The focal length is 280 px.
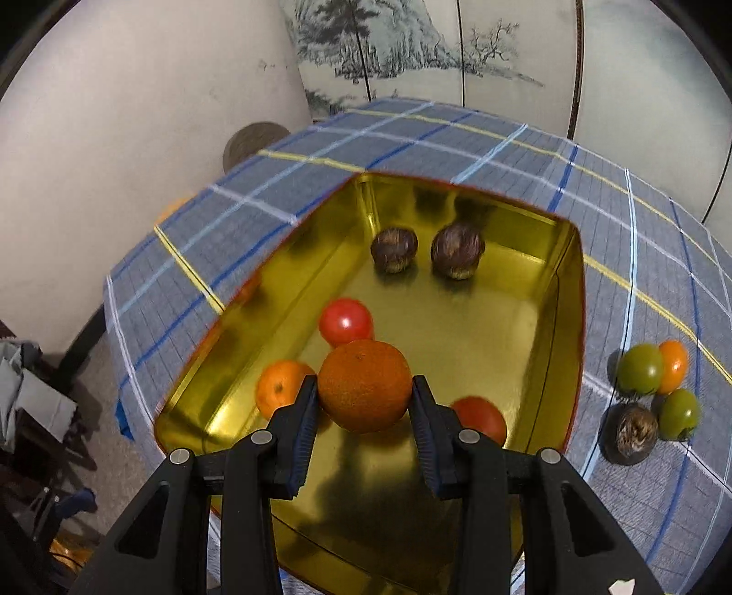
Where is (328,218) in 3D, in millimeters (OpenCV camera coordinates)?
(-26, -68, 201)

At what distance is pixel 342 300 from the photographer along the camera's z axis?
0.536 feet

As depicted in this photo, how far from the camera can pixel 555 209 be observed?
229mm

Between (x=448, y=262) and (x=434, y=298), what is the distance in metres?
0.03

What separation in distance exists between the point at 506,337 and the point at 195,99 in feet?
5.49

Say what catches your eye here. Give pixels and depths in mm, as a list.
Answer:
- gold tin [526, 330]: 164 mm
- tangerine [365, 386]: 103 mm
- red tomato [346, 321]: 157 mm

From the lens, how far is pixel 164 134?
95.2 cm

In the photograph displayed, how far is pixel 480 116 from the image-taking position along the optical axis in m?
0.40

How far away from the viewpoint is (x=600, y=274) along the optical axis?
176 mm

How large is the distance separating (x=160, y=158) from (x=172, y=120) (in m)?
0.21

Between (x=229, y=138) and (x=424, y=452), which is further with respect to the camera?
(x=229, y=138)

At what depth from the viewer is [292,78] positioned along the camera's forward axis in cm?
122.8

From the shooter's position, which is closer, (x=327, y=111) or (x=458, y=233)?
(x=458, y=233)

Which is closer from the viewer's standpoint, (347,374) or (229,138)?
(347,374)

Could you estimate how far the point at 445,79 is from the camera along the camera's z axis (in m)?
0.80

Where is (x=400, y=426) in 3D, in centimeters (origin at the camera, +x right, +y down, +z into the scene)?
(2.0, 6.3, 14.4)

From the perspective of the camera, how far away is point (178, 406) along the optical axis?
125mm

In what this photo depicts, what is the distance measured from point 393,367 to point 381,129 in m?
0.42
